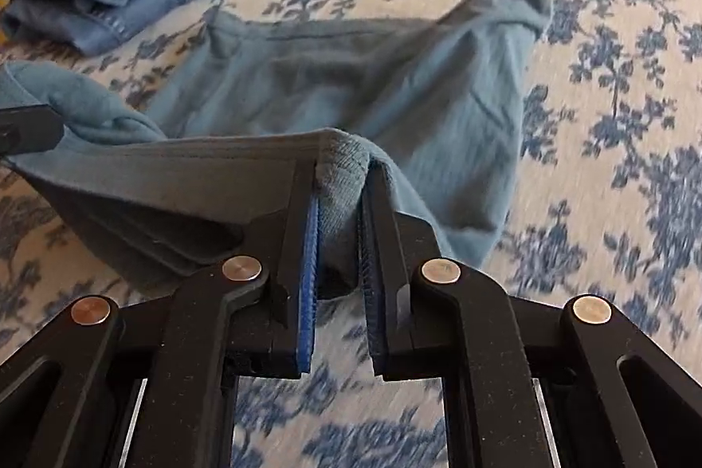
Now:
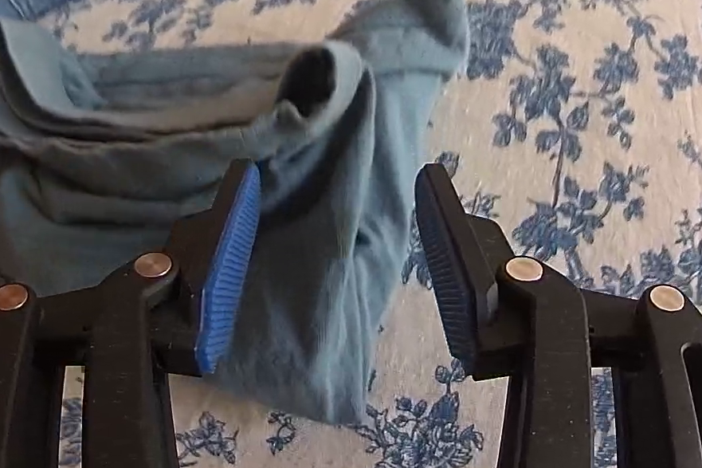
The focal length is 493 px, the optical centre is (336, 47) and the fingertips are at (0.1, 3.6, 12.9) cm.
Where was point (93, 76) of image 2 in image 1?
[265, 35]
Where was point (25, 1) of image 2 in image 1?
out of view
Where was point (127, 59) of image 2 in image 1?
[289, 26]
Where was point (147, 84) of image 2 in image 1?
[319, 38]
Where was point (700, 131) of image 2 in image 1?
out of view
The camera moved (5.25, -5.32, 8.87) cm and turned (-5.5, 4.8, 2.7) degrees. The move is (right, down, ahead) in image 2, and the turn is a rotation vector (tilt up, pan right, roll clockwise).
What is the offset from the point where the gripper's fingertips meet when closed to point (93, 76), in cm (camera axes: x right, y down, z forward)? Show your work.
In image 1: (265, 35)
Lens distortion: too large to triangulate
Estimated depth ≈ 23.8 cm
Right of the camera ≈ -12.8 cm
Down from the camera ≈ 1.6 cm
From the fingertips = (right, down, depth) - fingertips = (-12.8, 1.6, 23.8) - (0.1, 3.6, 12.9) = (-12.9, -2.0, 10.9) cm
Would closing now pinch that exact spot? no
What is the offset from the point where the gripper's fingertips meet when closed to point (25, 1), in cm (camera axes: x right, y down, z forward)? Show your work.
In image 1: out of view, so can't triangulate
Estimated depth ≈ 27.8 cm
Right of the camera ≈ -20.6 cm
Down from the camera ≈ -3.0 cm
From the fingertips = (right, down, depth) - fingertips = (-20.6, -3.0, 27.8) - (0.1, 3.6, 12.9) = (-20.7, -6.6, 14.9) cm
Would closing now pinch that exact spot? no
